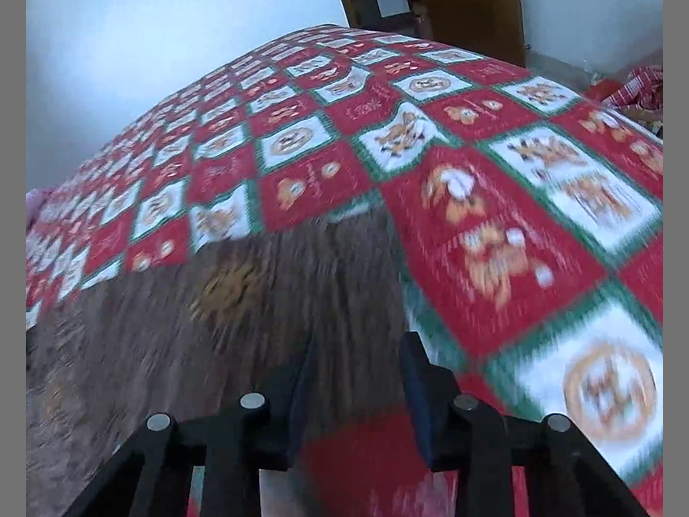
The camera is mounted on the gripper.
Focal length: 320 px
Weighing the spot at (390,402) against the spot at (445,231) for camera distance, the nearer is the spot at (390,402).
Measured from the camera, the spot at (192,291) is 0.226 m away.
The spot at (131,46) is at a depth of 1.269 m.
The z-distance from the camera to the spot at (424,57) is 0.401 m.
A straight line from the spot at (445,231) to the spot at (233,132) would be 0.353 m long.
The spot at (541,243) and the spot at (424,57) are 0.383 m apart.
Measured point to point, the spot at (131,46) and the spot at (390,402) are 2.210 m apart.
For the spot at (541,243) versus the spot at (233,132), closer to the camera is the spot at (541,243).
